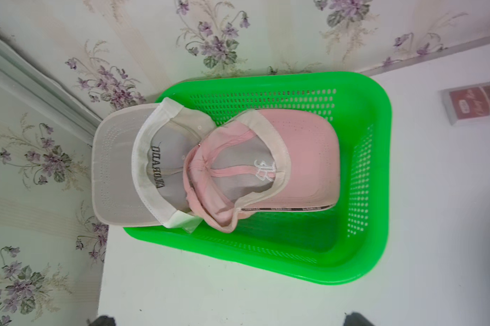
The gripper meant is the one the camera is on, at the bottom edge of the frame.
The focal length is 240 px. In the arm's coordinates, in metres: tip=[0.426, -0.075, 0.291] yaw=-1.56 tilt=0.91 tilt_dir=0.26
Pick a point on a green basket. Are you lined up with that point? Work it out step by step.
Green basket: pixel (322, 247)
Spot straight below the gripper: (289, 305)
Offset right in the picture ≈ 0.055 m
Offset up in the picture ≈ 0.074 m
Picture right, in the arm's axes = (cos(yaw), sin(yaw)) = (cos(-1.56), sin(-1.56)) = (0.011, -1.000)
Picture up, in the arm's axes = (-sin(yaw), cos(yaw)) = (1.000, 0.011)
Move = offset right × picture right + offset up × picture up = 0.055 × (0.011, -1.000) + 0.074 × (1.000, 0.011) = (0.075, -0.054) m
New position = tip + move = (0.426, -0.075) + (0.075, -0.054) = (0.501, -0.129) m
Distance to move = √(0.075² + (-0.054)²) = 0.092 m
Lined up (within 0.02 m)? 0.092 ≥ 0.02, so no
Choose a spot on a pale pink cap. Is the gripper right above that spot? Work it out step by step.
Pale pink cap: pixel (266, 162)
Spot straight below the gripper: (289, 305)
Offset right in the picture ≈ -0.018 m
Offset up in the picture ≈ 0.211 m
Picture right, in the arm's axes = (cos(yaw), sin(yaw)) = (cos(-1.56), sin(-1.56)) = (0.011, -1.000)
Picture up, in the arm's axes = (-sin(yaw), cos(yaw)) = (1.000, 0.011)
Move = offset right × picture right + offset up × picture up = -0.018 × (0.011, -1.000) + 0.211 × (1.000, 0.011) = (0.211, 0.020) m
New position = tip + move = (0.426, -0.075) + (0.211, 0.020) = (0.637, -0.055) m
Distance to move = √(0.211² + 0.020²) = 0.212 m
Lined up (within 0.02 m)? 0.212 ≥ 0.02, so no
